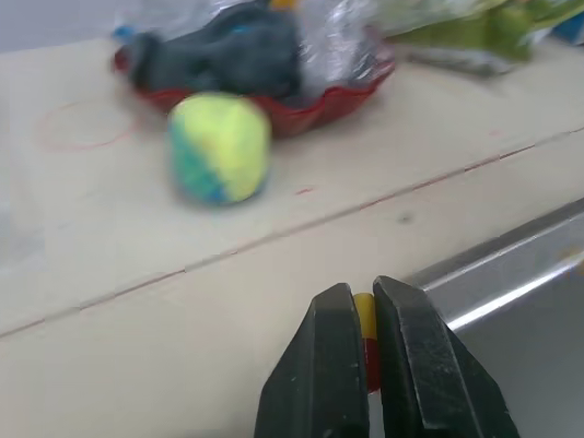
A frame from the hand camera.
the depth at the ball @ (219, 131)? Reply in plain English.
The ball @ (219, 131) sits 25.0 cm from the camera.

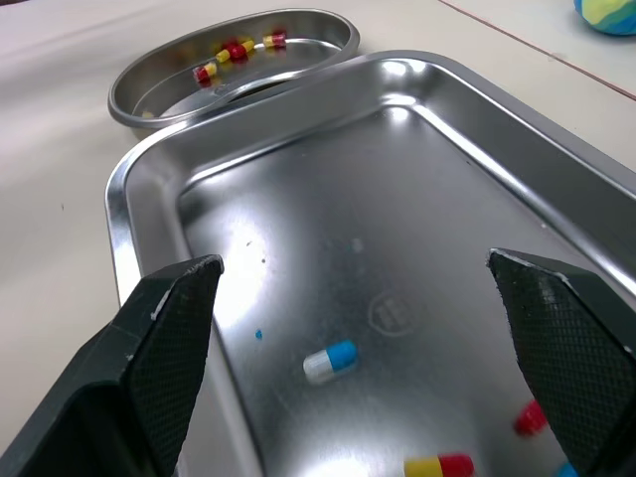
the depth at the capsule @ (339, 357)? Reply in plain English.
The capsule @ (339, 357) sits 14.6 cm from the camera.

